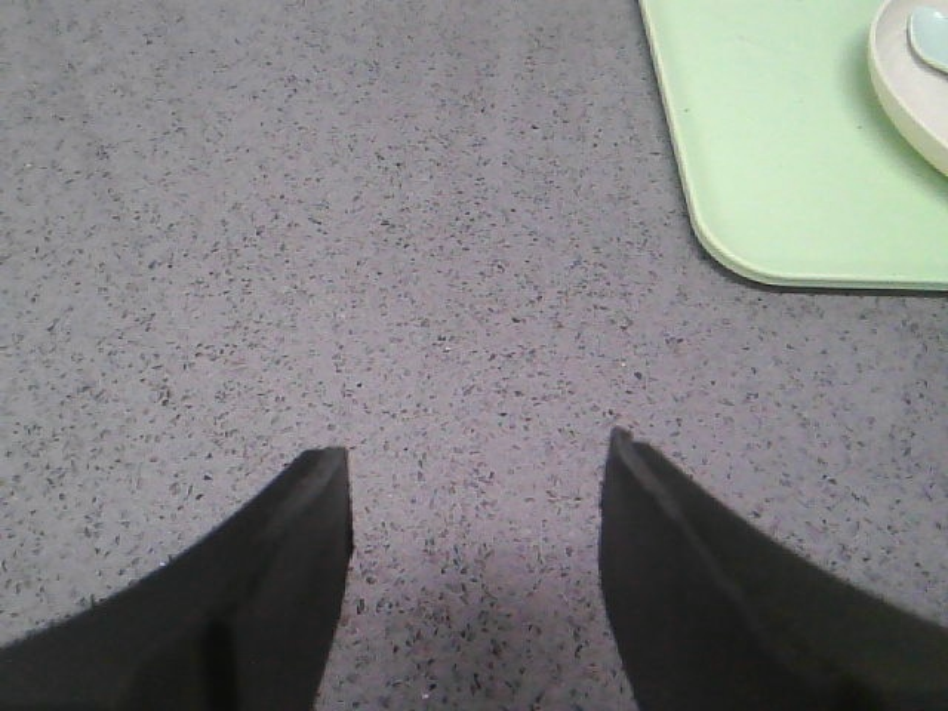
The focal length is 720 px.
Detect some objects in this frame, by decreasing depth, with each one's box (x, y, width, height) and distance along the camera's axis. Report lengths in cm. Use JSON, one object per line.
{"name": "white bowl", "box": [868, 0, 80, 175], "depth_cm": 39.2}
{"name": "light green tray", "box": [640, 0, 308, 290], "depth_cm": 35.5}

